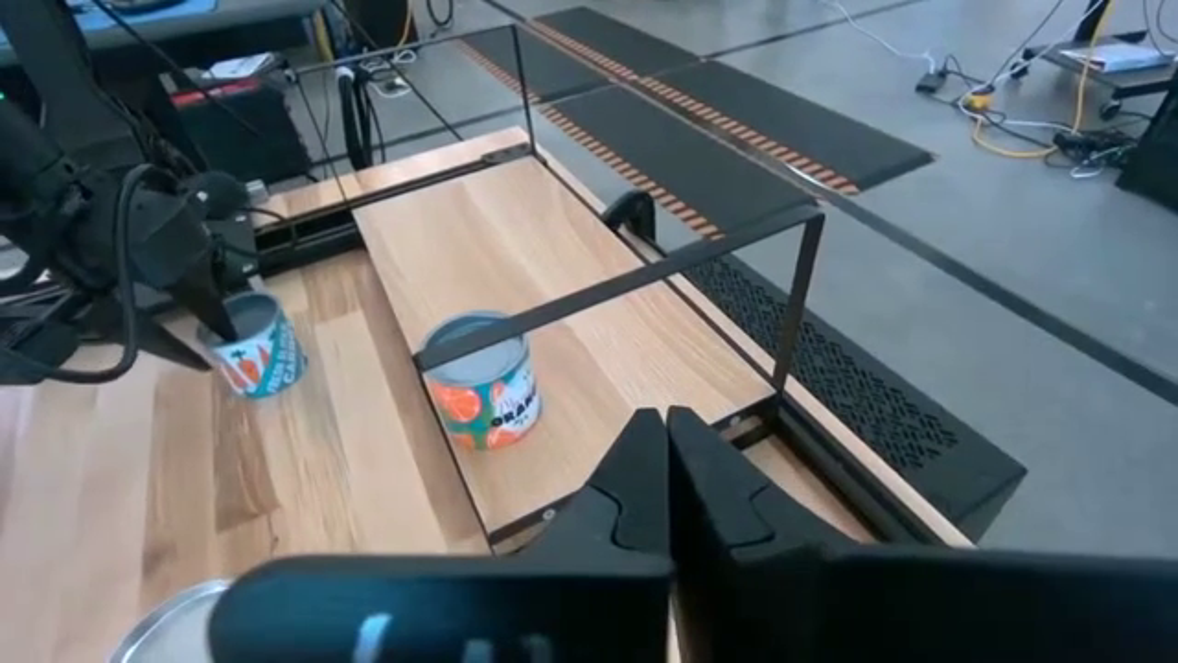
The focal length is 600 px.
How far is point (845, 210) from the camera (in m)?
2.201
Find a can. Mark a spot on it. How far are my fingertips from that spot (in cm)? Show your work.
Where the fingertips would meet: pixel (655, 437), depth ≈ 10.9 cm
Can: pixel (260, 360), depth ≈ 45.9 cm
Forward = object depth - fingertip depth = 45.9 - 10.9 = 35.0 cm
Right of the fingertips ≈ -27.0 cm
Down from the fingertips ≈ 0.0 cm
Total distance = sqrt(forward^2 + right^2 + down^2) = sqrt(35.0^2 + (-27.0)^2 + 0.0^2) = 44.2 cm
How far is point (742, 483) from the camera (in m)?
0.074
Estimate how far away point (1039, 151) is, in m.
2.433
